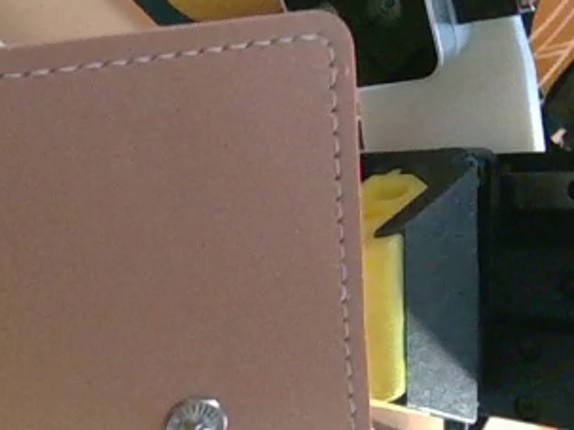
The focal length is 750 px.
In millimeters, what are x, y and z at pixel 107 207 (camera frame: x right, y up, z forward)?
(-22, 1, 90)

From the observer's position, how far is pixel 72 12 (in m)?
0.755

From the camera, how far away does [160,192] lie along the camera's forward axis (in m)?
0.092

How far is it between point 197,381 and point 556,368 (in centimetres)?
11.3

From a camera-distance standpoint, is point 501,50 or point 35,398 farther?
point 501,50

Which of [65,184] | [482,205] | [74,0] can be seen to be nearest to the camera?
[65,184]

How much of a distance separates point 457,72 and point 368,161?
32 mm

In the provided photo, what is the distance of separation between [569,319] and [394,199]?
5.3 cm

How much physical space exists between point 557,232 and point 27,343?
0.142m

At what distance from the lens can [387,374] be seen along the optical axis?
15.0 centimetres

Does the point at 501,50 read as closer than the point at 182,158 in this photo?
No

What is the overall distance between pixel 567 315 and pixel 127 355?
0.124 metres

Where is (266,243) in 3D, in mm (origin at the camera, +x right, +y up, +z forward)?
(-3, -4, 99)

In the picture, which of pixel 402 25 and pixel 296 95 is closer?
pixel 296 95

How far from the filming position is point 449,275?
0.166 meters

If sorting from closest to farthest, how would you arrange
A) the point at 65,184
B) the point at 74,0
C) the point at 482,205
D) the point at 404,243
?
the point at 65,184 → the point at 404,243 → the point at 482,205 → the point at 74,0

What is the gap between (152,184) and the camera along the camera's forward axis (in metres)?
0.092

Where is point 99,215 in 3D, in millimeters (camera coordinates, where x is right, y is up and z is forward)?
(-23, 0, 90)

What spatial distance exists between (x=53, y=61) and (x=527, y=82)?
5.65 inches

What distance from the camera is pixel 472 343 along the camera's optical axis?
0.175 metres

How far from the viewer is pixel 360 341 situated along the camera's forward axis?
105 mm

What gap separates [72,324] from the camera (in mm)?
92

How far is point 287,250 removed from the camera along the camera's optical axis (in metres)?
0.100
